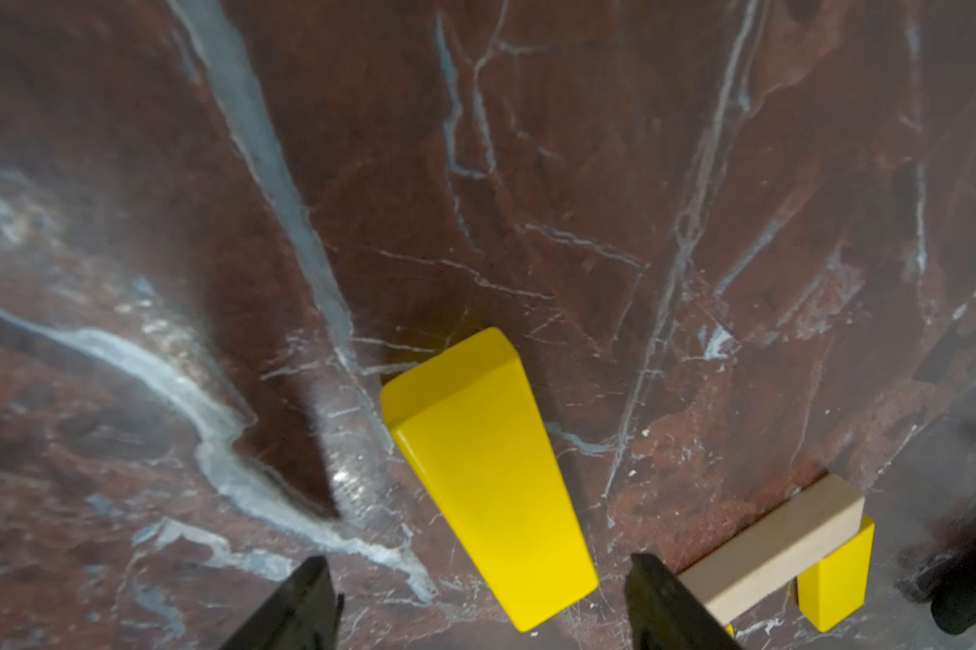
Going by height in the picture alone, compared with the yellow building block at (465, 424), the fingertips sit lower.
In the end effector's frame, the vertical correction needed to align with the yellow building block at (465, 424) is 3.6 cm up.
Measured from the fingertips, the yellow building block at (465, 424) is 3.7 cm away.
